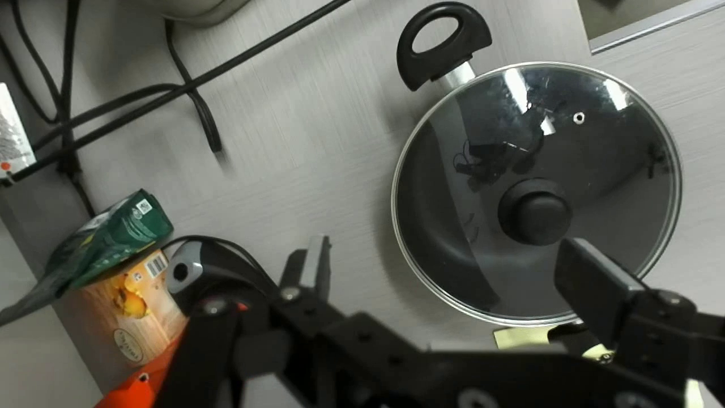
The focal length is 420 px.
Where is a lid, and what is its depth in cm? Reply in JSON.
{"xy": [452, 226], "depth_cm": 42.4}
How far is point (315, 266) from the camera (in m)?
0.133
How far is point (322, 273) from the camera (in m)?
0.133
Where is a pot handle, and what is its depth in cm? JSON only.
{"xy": [476, 32], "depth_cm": 35.6}
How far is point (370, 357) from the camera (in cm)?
8.6
